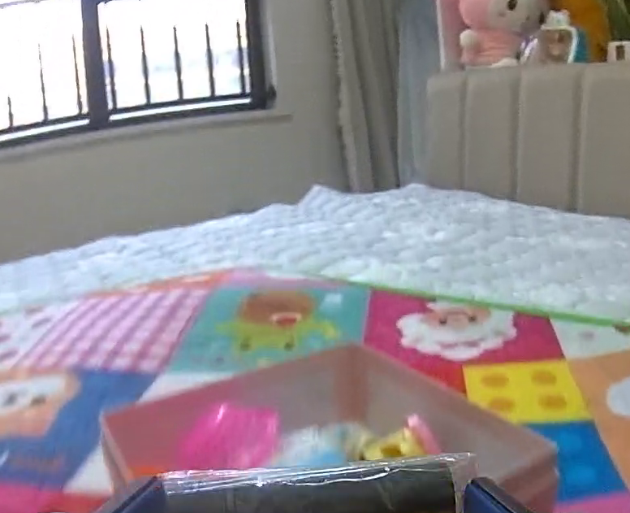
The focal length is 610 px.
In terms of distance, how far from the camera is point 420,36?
7.195 ft

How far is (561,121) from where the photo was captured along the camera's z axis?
127.7 cm

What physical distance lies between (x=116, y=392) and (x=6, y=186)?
166.1 cm

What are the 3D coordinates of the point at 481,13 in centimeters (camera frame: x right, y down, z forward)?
(45.3, -68.1, 154.6)

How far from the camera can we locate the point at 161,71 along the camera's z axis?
217.6cm

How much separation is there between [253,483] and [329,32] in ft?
8.05

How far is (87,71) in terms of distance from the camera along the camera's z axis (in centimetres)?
203.3

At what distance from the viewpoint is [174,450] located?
1.170 ft

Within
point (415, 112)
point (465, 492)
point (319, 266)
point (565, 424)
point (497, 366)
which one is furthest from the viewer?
point (415, 112)

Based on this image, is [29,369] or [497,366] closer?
[497,366]

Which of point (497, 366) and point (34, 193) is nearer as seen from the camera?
point (497, 366)

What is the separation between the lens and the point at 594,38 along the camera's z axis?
144.3cm

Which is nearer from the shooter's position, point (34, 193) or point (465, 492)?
point (465, 492)

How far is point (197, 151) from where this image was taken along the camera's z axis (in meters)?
2.22

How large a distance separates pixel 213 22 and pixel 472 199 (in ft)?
4.50

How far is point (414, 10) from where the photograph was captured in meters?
2.22

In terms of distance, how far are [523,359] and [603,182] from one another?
0.84 metres

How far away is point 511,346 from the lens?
1.772 ft

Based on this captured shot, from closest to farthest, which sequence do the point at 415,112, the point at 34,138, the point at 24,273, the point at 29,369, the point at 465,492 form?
1. the point at 465,492
2. the point at 29,369
3. the point at 24,273
4. the point at 34,138
5. the point at 415,112

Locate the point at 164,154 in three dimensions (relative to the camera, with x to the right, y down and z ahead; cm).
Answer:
(-54.6, -38.3, 216.6)

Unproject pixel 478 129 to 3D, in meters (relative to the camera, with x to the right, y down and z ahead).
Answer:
(0.419, -0.335, 1.515)

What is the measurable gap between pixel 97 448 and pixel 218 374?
5.97 inches

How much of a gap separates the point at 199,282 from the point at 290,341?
20.7 centimetres
